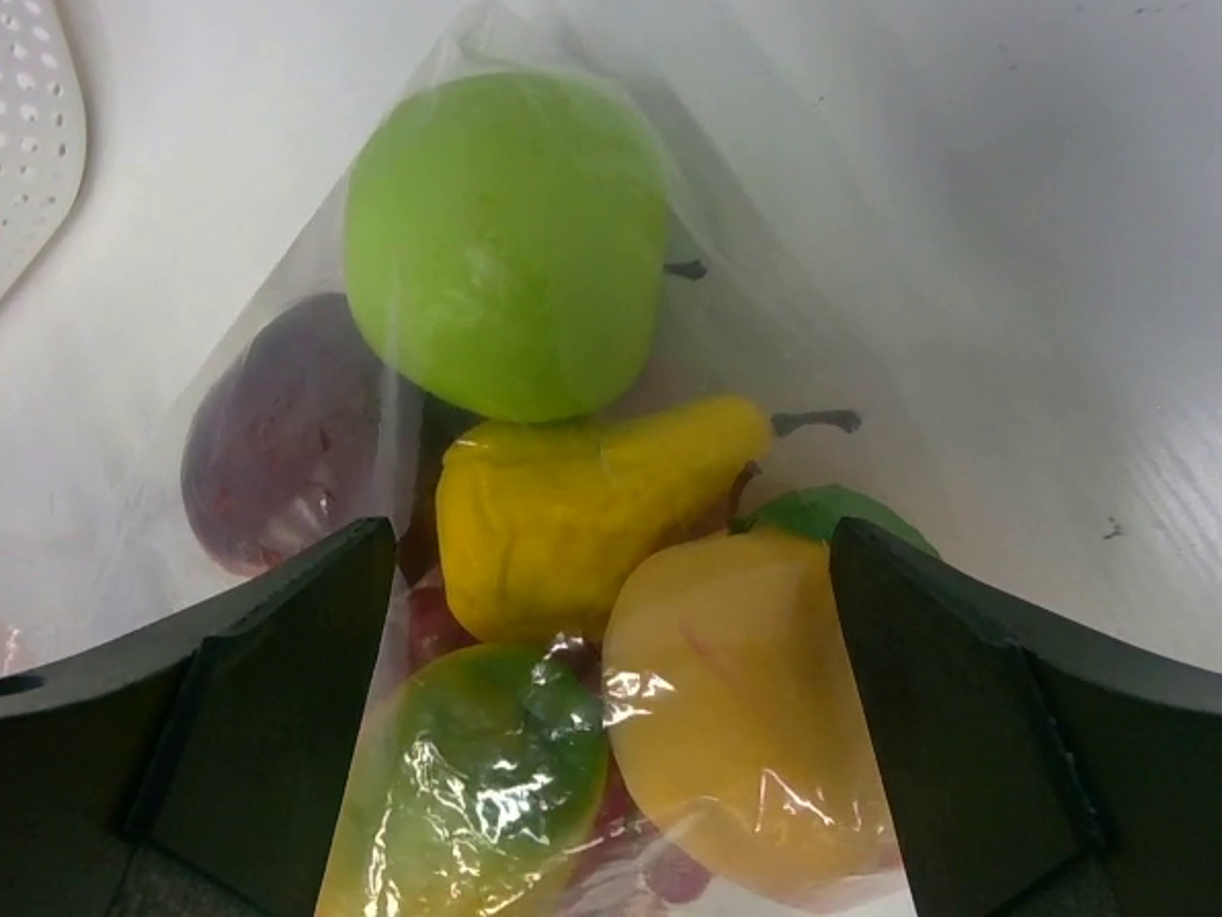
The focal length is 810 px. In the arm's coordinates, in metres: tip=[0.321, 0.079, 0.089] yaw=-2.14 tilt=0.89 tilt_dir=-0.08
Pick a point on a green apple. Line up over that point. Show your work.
Green apple: at (509, 214)
Spot straight below the gripper: (661, 516)
Error right in the image ≈ -0.021 m
Error up in the image ≈ 0.060 m
Image right, in the arm's axes = (cos(yaw), sin(yaw)) = (cos(-2.14), sin(-2.14)) = (-0.539, -0.842)
Image up, in the arm's axes = (-sin(yaw), cos(yaw)) = (0.842, -0.539)
Move = error right × image right + error up × image up = -0.021 × (-0.539, -0.842) + 0.060 × (0.842, -0.539) = (0.062, -0.015) m
Target = tip + move = (0.321, 0.079) + (0.062, -0.015) = (0.383, 0.064) m
Distance to move = √(0.062² + (-0.015)²) = 0.064 m
Lined up to begin with (within 0.02 m)? 0.064 ≥ 0.02, so no
